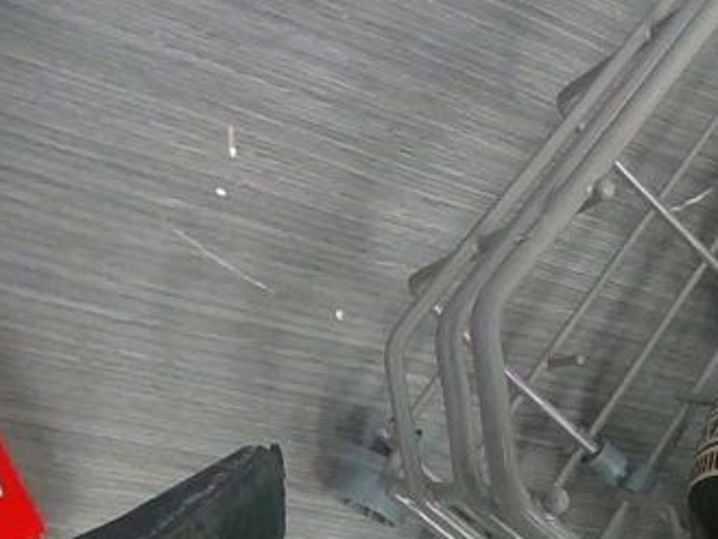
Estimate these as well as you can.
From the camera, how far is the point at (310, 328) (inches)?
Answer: I'd say 12.9 inches.
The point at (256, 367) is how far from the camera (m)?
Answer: Somewhere near 0.321 metres.
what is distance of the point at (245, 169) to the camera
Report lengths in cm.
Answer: The camera is 33.1 centimetres from the point at (245, 169).
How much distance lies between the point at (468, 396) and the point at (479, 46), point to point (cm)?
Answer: I'd say 21.0 centimetres.
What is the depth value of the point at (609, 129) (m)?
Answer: About 0.193 metres.
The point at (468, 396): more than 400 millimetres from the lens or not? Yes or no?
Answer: No
